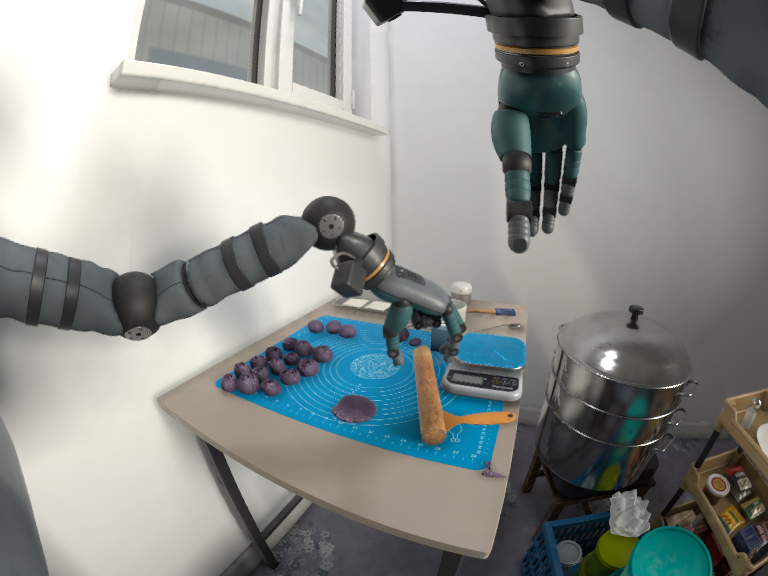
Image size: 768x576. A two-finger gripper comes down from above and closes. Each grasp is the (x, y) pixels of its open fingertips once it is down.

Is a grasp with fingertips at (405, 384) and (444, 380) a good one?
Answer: Yes

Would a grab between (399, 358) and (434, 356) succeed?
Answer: No

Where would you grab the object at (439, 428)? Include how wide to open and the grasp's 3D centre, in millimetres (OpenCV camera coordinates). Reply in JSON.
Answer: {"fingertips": [[409, 392], [441, 392]], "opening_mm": 53, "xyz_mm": [70, 176, 525]}

